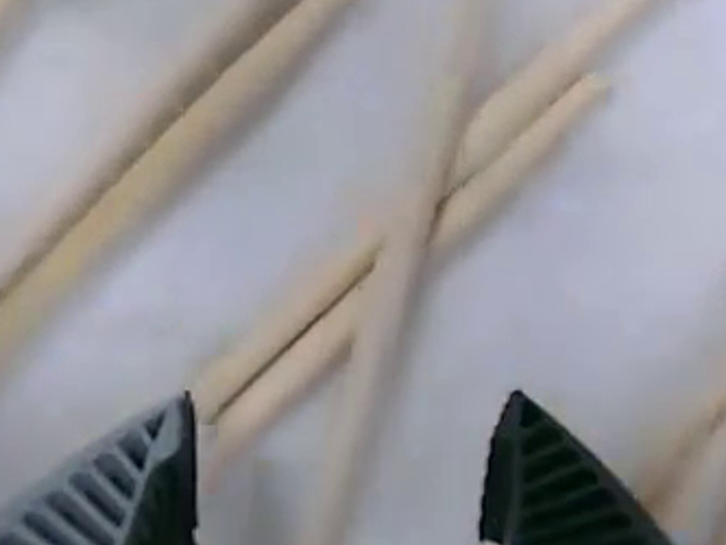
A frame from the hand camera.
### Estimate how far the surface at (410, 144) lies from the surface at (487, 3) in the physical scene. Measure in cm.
roughly 1.9 centimeters

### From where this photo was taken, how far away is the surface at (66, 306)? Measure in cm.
roughly 12.7 centimeters

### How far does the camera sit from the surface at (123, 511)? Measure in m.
roughly 0.106 meters

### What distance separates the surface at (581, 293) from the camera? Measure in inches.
roughly 5.3 inches

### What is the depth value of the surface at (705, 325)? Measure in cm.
roughly 13.6 centimeters

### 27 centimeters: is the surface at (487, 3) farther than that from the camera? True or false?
false

